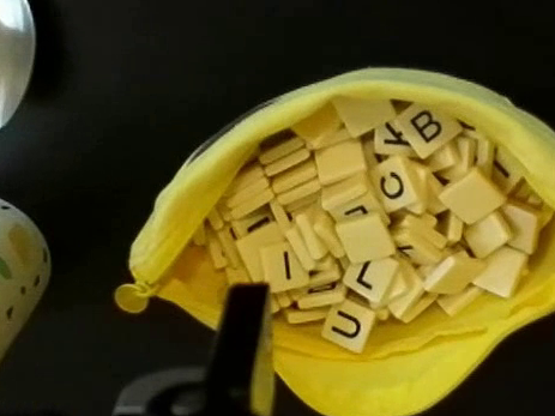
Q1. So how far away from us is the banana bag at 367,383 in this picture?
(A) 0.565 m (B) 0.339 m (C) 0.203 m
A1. B

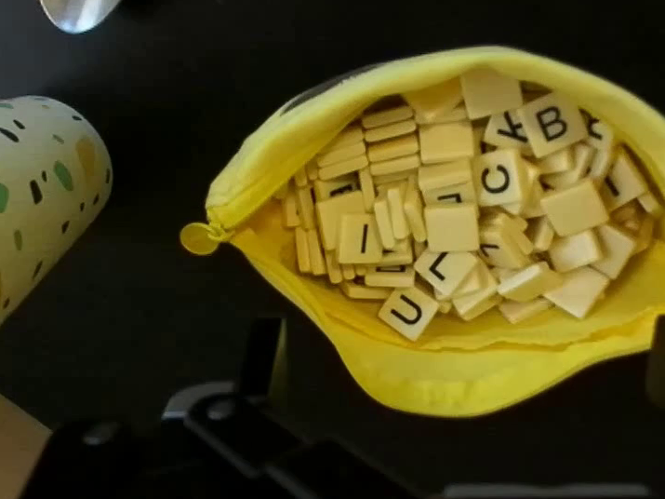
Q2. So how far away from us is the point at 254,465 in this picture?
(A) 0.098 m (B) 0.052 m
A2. A

